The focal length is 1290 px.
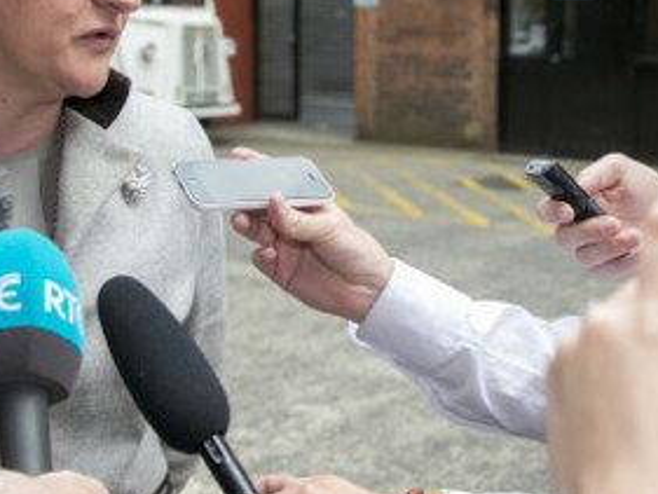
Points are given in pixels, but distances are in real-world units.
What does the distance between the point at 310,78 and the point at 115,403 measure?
13.8 m

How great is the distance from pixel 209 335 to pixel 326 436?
2698 millimetres

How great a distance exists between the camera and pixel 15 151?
6.84 ft

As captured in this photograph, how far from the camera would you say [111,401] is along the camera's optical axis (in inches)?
75.4

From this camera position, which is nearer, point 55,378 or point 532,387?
point 55,378

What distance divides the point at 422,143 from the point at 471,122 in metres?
0.68

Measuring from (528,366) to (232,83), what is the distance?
14266 mm

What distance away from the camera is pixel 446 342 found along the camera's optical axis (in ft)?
5.89

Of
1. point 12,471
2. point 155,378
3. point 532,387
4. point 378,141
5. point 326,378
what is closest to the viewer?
point 12,471

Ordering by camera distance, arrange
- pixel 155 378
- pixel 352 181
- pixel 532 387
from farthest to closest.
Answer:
pixel 352 181
pixel 532 387
pixel 155 378

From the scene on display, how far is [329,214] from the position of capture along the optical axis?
1827 mm

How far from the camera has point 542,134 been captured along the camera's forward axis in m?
13.0

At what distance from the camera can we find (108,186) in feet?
6.60

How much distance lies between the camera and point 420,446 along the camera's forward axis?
4788 mm

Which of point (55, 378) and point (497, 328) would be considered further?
point (497, 328)

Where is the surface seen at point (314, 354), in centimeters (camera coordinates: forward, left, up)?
(590, 6, -48)

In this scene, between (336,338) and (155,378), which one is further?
(336,338)

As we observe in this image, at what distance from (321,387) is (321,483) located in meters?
3.90

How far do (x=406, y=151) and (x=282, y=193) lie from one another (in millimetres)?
11890

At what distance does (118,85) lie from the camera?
2148mm

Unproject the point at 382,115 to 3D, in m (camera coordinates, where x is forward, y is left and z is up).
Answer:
(13.96, -0.58, 1.42)

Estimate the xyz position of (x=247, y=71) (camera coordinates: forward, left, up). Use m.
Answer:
(15.82, 1.01, 2.16)

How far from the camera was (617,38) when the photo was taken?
12.3 m
